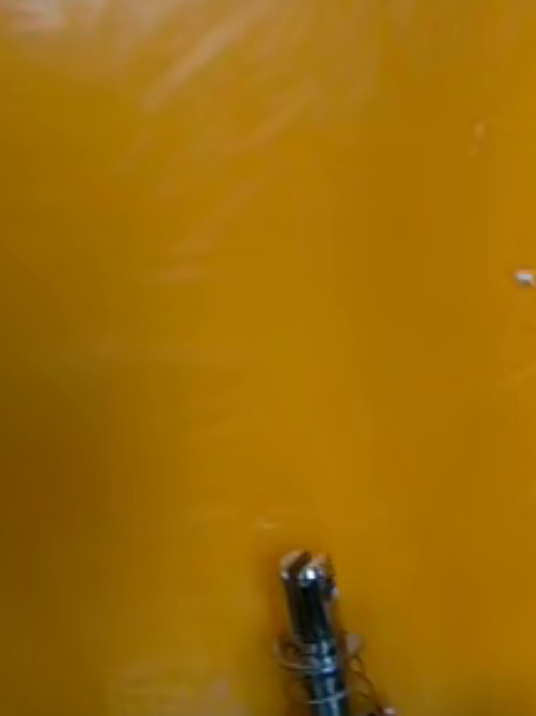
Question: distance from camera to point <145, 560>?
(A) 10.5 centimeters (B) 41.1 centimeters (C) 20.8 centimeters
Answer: A

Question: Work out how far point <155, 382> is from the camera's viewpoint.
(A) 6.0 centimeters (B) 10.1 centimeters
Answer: B

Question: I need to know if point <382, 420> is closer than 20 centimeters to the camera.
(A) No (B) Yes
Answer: B

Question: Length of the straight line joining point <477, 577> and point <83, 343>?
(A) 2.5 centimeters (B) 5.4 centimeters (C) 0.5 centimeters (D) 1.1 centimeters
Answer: B

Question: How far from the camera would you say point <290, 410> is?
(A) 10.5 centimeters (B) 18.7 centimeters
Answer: A

